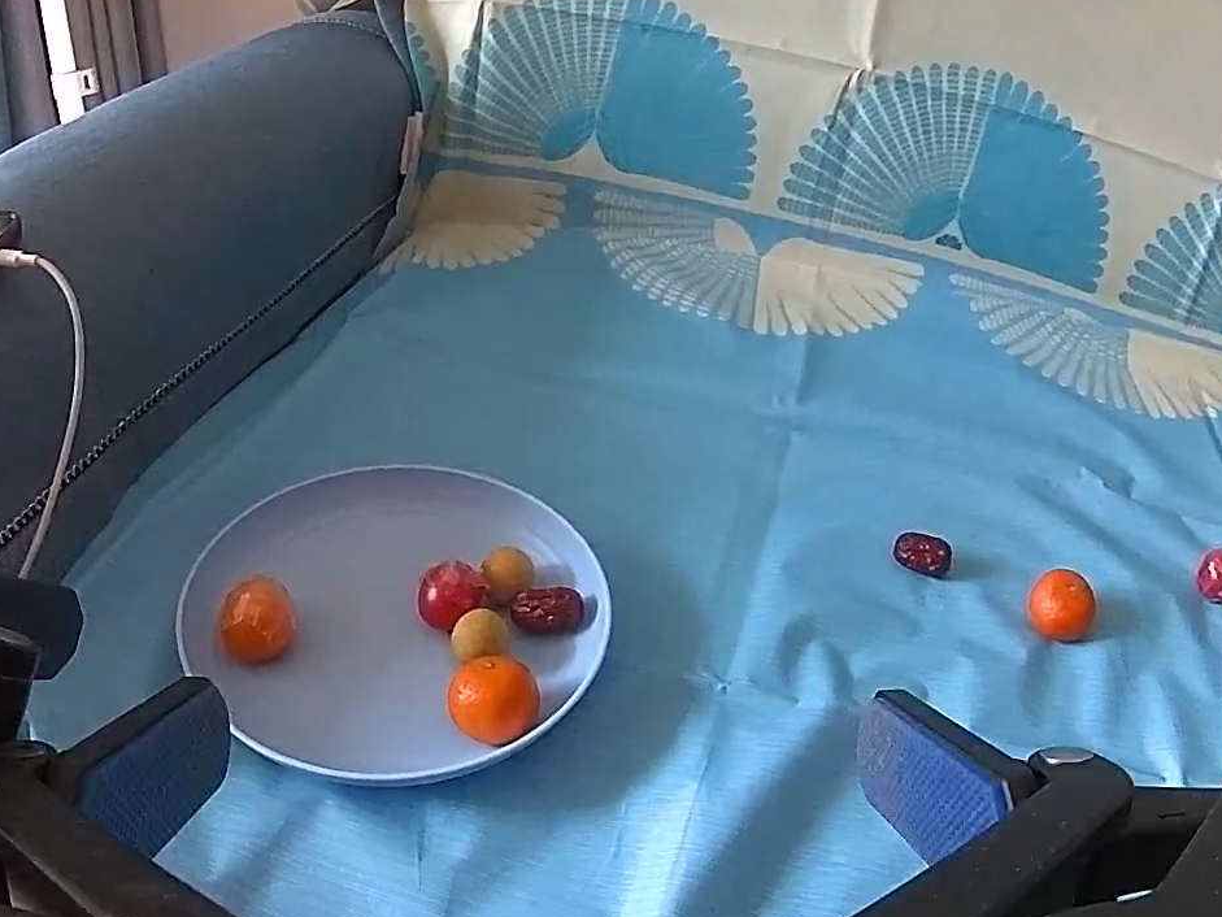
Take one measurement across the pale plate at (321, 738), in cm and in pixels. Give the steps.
Real size ≈ 20.1 cm
Opposite edges: (174, 626), (611, 626)
Size in the image = 611 - 174 = 437 px
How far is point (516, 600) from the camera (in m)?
0.452
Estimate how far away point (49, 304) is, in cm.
44.7
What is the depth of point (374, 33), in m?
0.800
